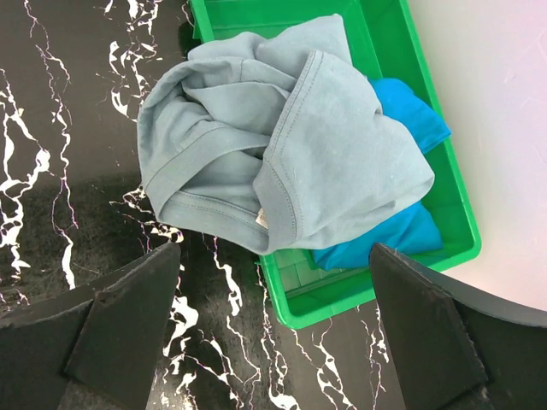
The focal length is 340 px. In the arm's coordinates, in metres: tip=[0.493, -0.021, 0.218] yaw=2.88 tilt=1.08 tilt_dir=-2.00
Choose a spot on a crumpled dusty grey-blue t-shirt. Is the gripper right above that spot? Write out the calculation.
Crumpled dusty grey-blue t-shirt: pixel (291, 145)
Spot straight below the gripper: (216, 262)
Offset right in the image ≈ 0.035 m
Offset up in the image ≈ 0.080 m
Image right, in the arm's axes = (cos(yaw), sin(yaw)) = (cos(2.88), sin(2.88)) = (-0.966, 0.259)
Image up, in the arm's axes = (-sin(yaw), cos(yaw)) = (-0.259, -0.966)
Move = offset right × image right + offset up × image up = 0.035 × (-0.966, 0.259) + 0.080 × (-0.259, -0.966) = (-0.055, -0.068) m
New position = tip + move = (0.493, -0.021) + (-0.055, -0.068) = (0.438, -0.089) m
Length of the move = √((-0.055)² + (-0.068)²) = 0.087 m
Lined up (within 0.02 m)? 0.087 ≥ 0.02, so no
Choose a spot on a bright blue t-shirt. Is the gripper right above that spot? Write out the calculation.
Bright blue t-shirt: pixel (389, 231)
Spot straight below the gripper: (216, 262)
Offset right in the image ≈ 0.188 m
Offset up in the image ≈ 0.035 m
Image right, in the arm's axes = (cos(yaw), sin(yaw)) = (cos(2.88), sin(2.88)) = (-0.966, 0.259)
Image up, in the arm's axes = (-sin(yaw), cos(yaw)) = (-0.259, -0.966)
Move = offset right × image right + offset up × image up = 0.188 × (-0.966, 0.259) + 0.035 × (-0.259, -0.966) = (-0.191, 0.015) m
New position = tip + move = (0.493, -0.021) + (-0.191, 0.015) = (0.302, -0.006) m
Length of the move = √((-0.191)² + 0.015²) = 0.192 m
Lined up (within 0.02 m)? 0.192 ≥ 0.02, so no
